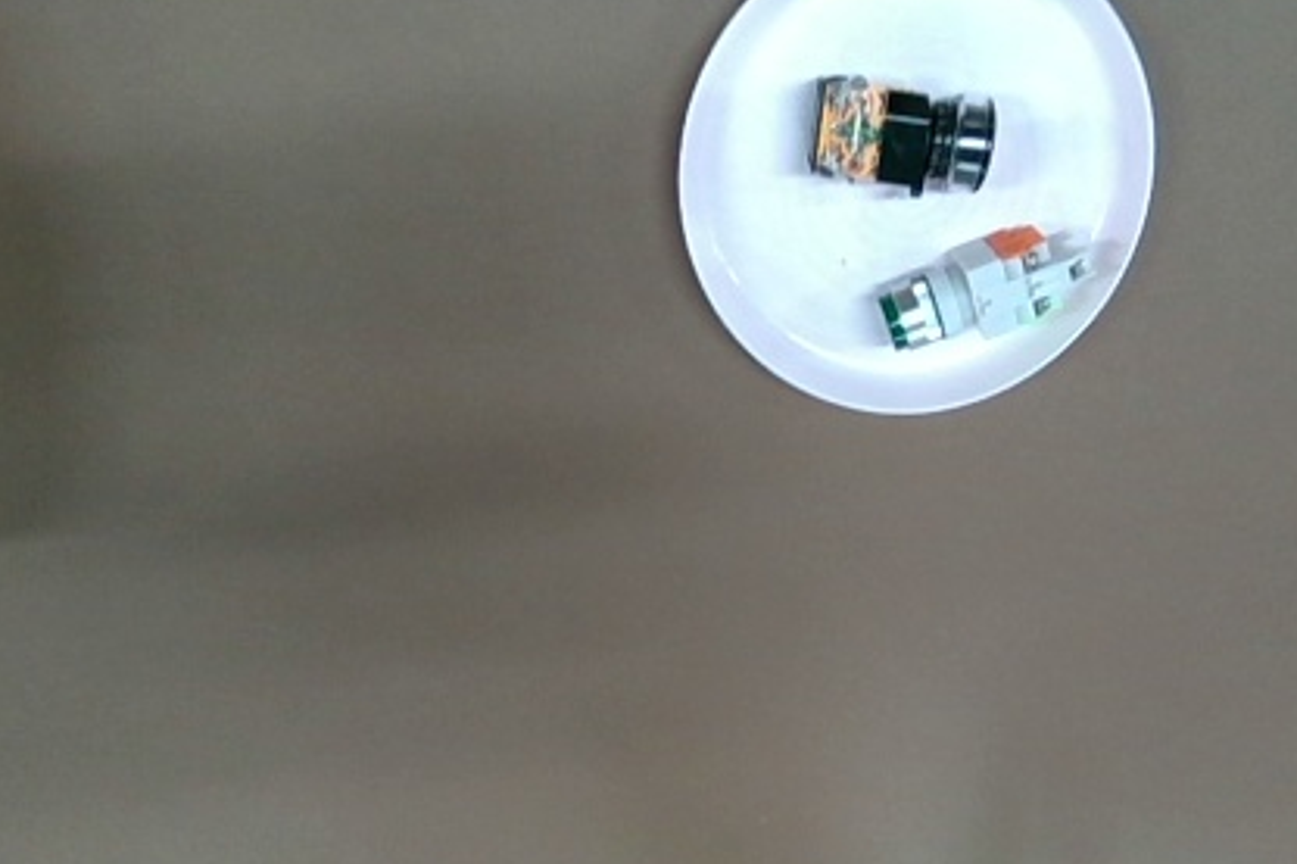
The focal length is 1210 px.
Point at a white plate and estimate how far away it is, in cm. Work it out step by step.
Location: (812, 266)
Edges: (684, 163), (1152, 163)
Apparent size = 1152 - 684 = 468 px
Physical size ≈ 18.3 cm
Depth = focal length · physical size / apparent size = 1210 · 18.3 / 468 = 47.3 cm
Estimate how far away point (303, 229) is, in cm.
47.1
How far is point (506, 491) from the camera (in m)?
0.528
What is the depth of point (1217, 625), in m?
0.588
